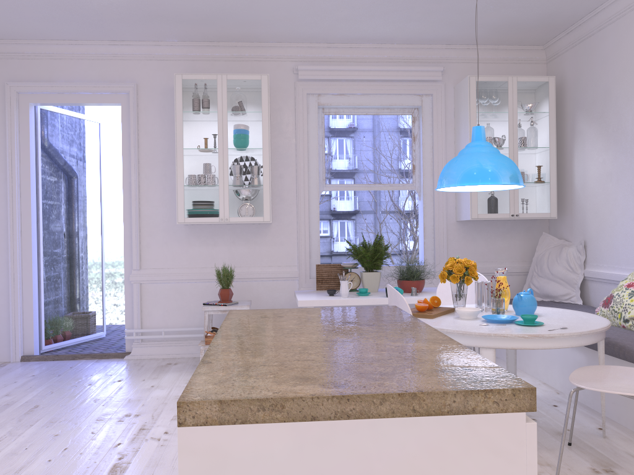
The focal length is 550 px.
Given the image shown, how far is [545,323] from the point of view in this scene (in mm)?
2948

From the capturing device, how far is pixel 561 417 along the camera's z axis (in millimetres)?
3315

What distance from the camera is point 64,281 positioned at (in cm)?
558

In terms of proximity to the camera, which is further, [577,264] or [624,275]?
[577,264]

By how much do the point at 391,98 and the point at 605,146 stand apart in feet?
6.38

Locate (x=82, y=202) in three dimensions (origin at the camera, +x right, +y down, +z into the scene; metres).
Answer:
(-2.49, -0.37, 5.82)

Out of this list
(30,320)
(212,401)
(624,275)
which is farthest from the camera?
(30,320)

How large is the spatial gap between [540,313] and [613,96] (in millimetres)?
2181

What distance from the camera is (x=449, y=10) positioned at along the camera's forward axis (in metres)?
4.46

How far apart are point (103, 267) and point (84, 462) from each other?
3.62 m

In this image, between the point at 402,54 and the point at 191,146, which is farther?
the point at 402,54

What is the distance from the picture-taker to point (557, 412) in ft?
11.1

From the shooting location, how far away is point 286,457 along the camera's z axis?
3.21ft

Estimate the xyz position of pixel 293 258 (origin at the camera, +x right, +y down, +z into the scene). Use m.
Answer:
(-0.22, 0.20, 5.25)

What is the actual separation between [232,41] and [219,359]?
4.39 m

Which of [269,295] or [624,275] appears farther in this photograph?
[269,295]

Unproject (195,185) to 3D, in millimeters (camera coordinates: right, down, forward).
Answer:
(-1059, -450, 4777)

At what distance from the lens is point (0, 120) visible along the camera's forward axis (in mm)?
5024

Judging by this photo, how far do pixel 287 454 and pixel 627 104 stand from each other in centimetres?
429

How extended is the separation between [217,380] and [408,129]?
472 cm

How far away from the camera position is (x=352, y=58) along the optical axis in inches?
208

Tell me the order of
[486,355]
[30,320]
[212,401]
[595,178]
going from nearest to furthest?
[212,401]
[486,355]
[595,178]
[30,320]

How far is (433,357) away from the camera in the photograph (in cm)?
127
